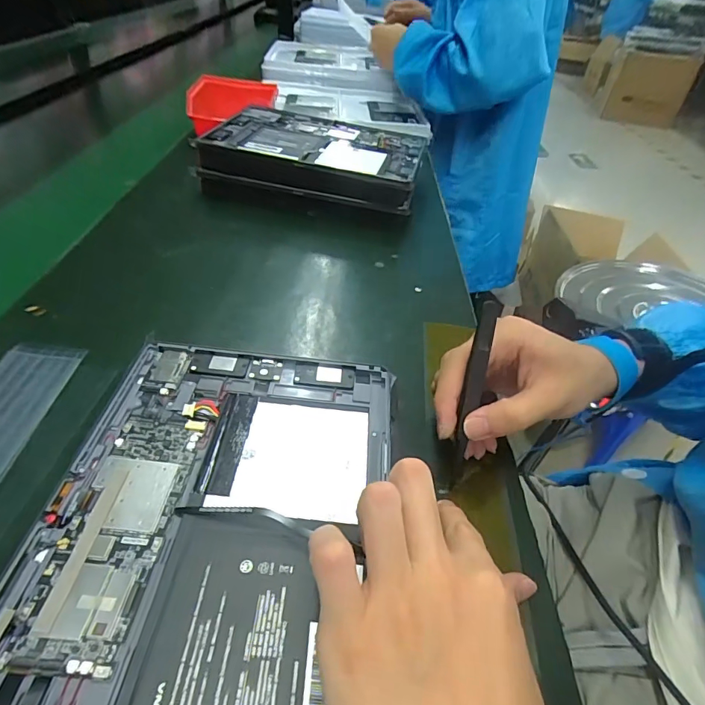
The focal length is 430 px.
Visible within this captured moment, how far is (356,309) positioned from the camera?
1.279 feet

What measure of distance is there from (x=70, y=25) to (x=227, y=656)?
261.0 centimetres

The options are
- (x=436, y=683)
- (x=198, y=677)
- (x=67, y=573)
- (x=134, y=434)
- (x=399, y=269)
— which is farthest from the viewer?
(x=399, y=269)

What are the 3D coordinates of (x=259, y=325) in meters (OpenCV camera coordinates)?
(-0.079, -0.023, 0.366)

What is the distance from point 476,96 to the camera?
71.3cm

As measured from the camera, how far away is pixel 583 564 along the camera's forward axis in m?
0.316

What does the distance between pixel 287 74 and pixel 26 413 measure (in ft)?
3.182

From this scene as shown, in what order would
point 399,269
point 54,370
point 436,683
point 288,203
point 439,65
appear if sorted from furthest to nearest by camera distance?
point 439,65 > point 288,203 > point 399,269 > point 54,370 > point 436,683

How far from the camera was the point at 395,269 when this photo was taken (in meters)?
0.448

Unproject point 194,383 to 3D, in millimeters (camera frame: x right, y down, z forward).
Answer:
(-102, 20, 275)

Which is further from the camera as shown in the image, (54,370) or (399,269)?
(399,269)

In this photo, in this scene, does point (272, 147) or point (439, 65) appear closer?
point (272, 147)

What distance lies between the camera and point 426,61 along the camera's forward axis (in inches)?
29.88

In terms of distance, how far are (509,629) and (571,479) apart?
0.334 metres

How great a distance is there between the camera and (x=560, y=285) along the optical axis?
3.059 ft

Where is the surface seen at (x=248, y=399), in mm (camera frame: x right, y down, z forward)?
(-66, 30, 268)

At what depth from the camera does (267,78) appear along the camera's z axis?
1.000m

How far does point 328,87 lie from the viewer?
97.8cm

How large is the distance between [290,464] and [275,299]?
0.643ft

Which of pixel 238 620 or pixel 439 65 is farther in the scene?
pixel 439 65

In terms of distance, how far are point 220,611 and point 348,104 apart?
1000mm

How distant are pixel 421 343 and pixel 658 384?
17.5cm

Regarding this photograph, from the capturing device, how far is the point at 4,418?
10.75 inches
